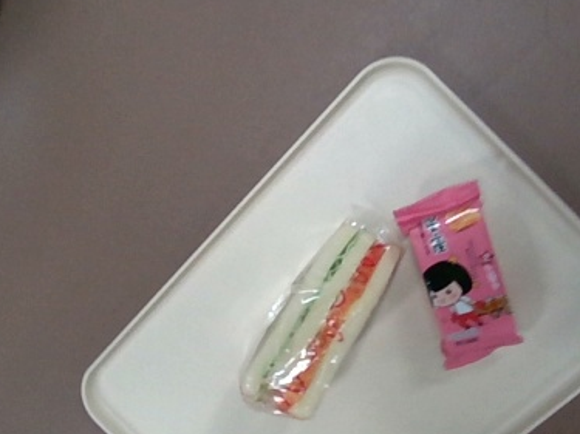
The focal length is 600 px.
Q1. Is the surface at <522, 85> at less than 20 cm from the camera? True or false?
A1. false

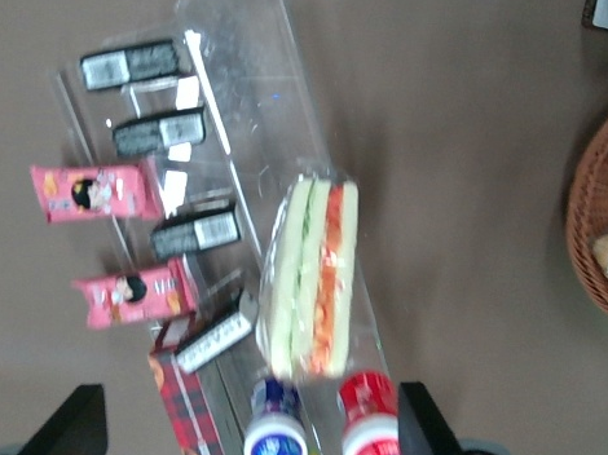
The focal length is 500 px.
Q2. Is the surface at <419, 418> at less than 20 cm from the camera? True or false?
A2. true

